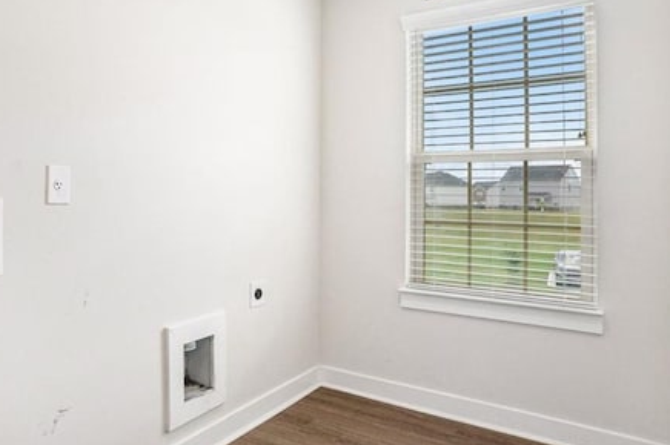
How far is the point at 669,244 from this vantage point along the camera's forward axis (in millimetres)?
2489

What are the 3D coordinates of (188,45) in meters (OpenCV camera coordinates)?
(-0.65, -0.78, 2.21)

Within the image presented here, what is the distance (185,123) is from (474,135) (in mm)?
1530

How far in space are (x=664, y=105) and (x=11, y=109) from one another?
262 centimetres

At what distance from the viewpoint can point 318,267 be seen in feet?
10.9

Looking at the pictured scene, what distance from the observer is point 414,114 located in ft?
9.97

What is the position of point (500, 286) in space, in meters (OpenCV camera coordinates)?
(0.84, 0.32, 2.87)

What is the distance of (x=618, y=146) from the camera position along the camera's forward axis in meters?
2.56

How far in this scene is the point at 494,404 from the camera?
2.88 metres

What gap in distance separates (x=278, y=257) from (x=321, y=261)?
46 cm

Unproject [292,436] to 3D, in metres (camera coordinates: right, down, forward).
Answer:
(-0.22, 1.05, 2.67)

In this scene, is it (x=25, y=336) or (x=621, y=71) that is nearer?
(x=25, y=336)

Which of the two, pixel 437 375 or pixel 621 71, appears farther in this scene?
pixel 437 375

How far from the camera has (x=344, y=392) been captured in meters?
3.25

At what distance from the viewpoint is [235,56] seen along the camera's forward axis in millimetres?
2517

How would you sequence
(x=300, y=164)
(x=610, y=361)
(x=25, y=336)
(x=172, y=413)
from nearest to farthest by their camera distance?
(x=25, y=336)
(x=172, y=413)
(x=610, y=361)
(x=300, y=164)

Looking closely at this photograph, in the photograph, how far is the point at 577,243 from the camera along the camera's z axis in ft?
8.82

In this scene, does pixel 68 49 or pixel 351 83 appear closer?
pixel 68 49

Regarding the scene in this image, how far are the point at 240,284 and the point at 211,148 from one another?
71 centimetres

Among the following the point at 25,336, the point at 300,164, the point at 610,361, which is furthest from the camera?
the point at 300,164

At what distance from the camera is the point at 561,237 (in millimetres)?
2715

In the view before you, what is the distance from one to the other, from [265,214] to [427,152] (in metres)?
0.98

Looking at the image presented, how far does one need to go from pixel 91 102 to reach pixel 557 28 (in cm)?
219
